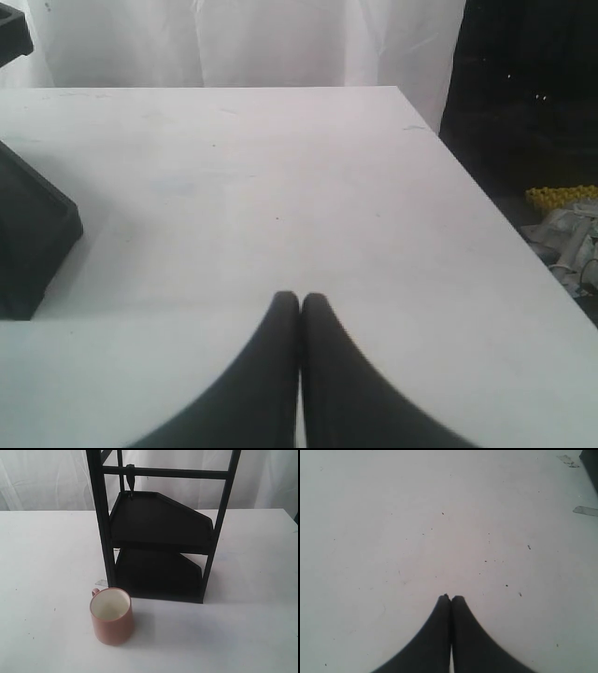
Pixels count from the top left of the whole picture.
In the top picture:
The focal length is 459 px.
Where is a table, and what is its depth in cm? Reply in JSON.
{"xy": [279, 186], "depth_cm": 47.8}
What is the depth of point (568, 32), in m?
1.35
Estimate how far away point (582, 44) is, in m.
1.34
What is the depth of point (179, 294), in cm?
34.6
